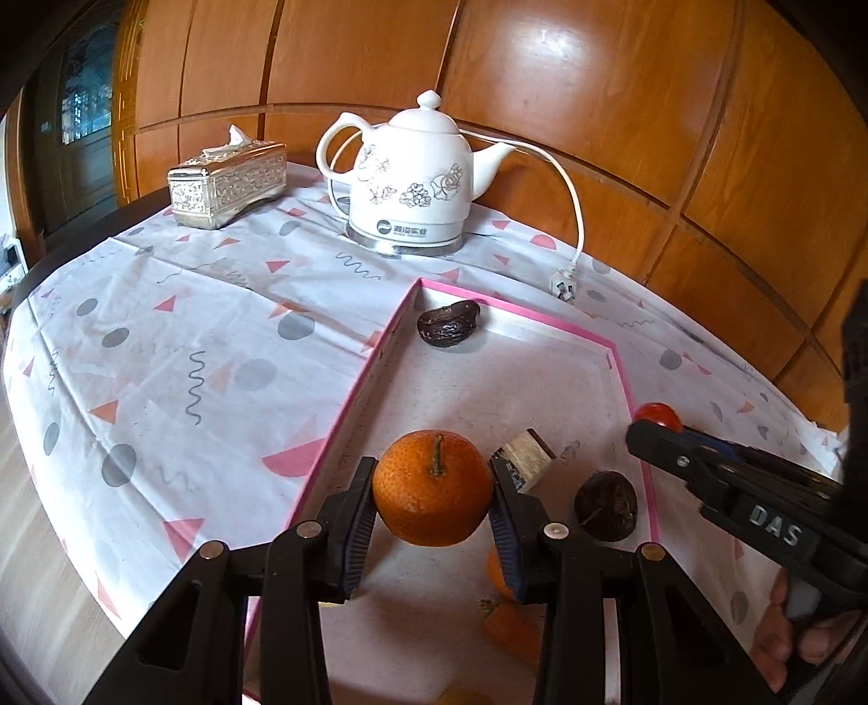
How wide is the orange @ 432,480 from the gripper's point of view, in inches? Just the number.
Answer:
1.5
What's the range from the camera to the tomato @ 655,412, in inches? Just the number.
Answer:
5.7
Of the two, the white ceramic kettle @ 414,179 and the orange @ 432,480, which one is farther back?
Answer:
white ceramic kettle
